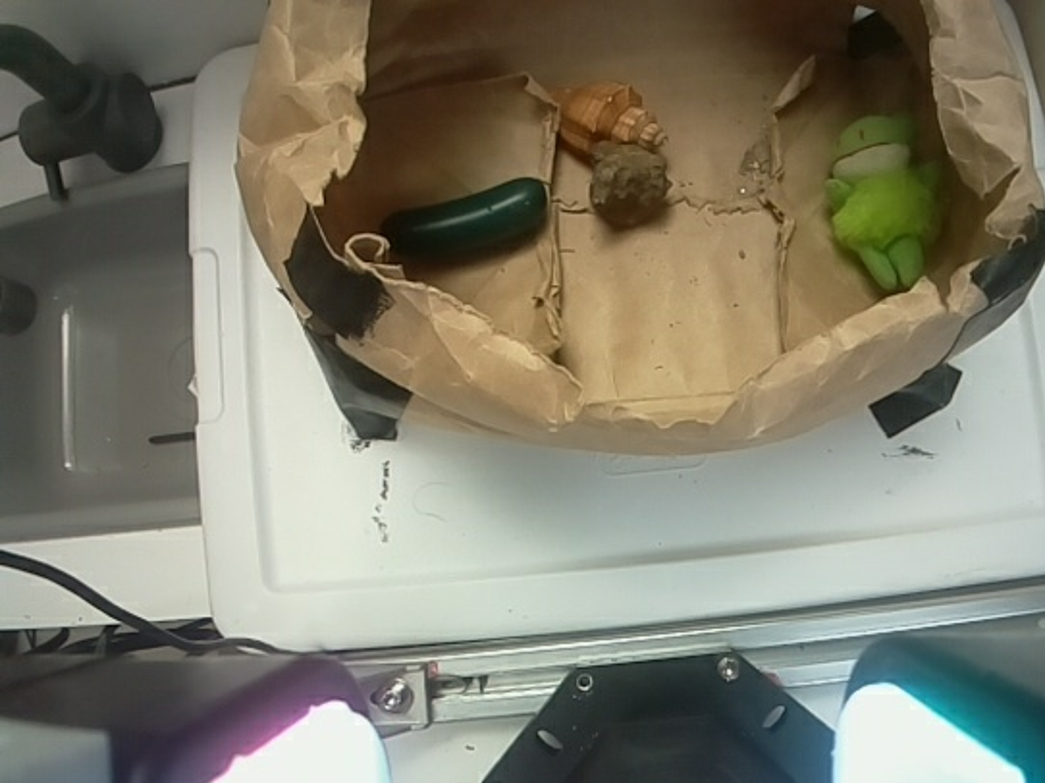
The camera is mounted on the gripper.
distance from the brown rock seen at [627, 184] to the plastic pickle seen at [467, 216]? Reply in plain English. Straight-line distance, the brown rock to the plastic pickle: 6.9 centimeters.
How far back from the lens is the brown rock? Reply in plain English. The camera sees the brown rock at a depth of 26.4 centimeters.
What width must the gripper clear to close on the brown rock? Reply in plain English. A gripper closing on the brown rock needs an opening of about 3.4 centimeters.
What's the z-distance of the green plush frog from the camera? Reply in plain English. The image puts the green plush frog at a depth of 25.9 centimeters.
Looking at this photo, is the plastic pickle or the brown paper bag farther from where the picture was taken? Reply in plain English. Comparing the brown paper bag and the plastic pickle, the more distant object is the plastic pickle.
